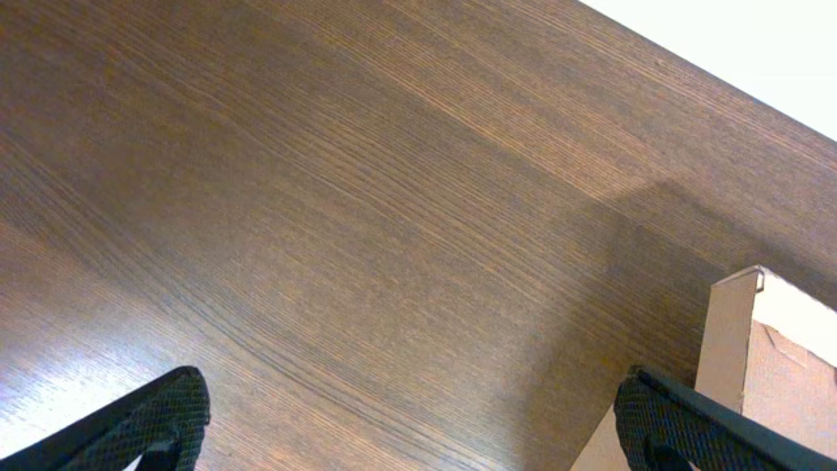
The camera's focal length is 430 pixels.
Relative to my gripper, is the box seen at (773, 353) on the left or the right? right
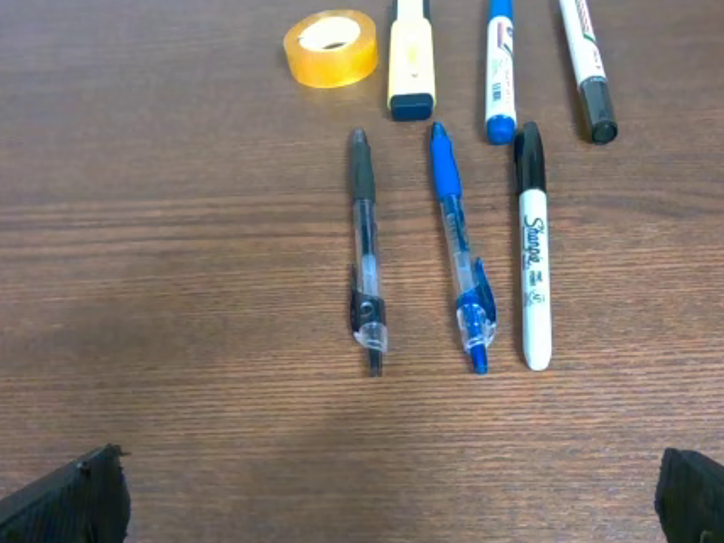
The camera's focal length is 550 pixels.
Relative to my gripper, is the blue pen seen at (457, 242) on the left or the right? right
